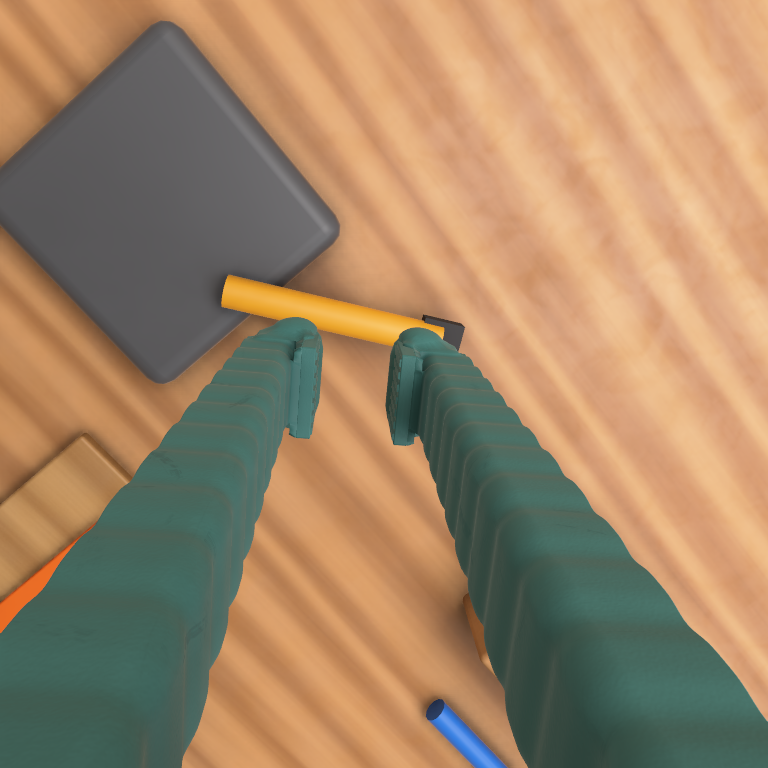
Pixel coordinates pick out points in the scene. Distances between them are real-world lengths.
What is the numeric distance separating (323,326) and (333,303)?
0.059ft

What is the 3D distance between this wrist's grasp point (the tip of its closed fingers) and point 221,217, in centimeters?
23.5

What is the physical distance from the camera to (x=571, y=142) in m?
0.51

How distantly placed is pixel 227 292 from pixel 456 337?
0.17m

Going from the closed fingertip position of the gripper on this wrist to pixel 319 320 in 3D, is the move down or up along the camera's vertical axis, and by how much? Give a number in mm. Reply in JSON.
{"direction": "up", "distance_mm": 43}

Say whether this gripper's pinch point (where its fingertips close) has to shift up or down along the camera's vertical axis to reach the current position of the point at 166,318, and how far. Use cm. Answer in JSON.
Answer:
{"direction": "up", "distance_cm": 4.6}

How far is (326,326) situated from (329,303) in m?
0.02

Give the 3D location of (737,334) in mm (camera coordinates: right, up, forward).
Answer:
(291, 41, 557)

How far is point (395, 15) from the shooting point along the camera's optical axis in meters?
0.48

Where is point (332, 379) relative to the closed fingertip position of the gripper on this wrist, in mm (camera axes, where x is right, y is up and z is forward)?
(-29, 1, 245)

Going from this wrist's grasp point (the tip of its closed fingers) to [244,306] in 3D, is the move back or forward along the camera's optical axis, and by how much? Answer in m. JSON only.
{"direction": "forward", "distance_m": 0.178}

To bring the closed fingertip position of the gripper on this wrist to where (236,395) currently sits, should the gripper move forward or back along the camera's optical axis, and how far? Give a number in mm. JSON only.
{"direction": "back", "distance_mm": 105}

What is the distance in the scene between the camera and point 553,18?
1.611 ft

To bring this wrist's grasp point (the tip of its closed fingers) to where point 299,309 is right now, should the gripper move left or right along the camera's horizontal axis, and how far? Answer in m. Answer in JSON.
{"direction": "left", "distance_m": 0.047}

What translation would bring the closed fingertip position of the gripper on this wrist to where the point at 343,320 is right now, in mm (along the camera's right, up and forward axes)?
(-16, 43, 182)

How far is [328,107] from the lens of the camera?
0.50 metres

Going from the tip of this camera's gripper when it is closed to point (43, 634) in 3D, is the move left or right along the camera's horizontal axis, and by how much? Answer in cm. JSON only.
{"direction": "left", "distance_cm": 2.9}

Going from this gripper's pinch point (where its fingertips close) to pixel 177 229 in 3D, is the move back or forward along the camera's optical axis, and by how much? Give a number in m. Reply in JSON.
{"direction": "forward", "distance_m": 0.178}

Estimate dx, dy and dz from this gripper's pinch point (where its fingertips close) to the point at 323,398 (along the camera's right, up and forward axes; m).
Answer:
(-0.036, -0.014, 0.249)

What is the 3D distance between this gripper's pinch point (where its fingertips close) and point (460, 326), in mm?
211
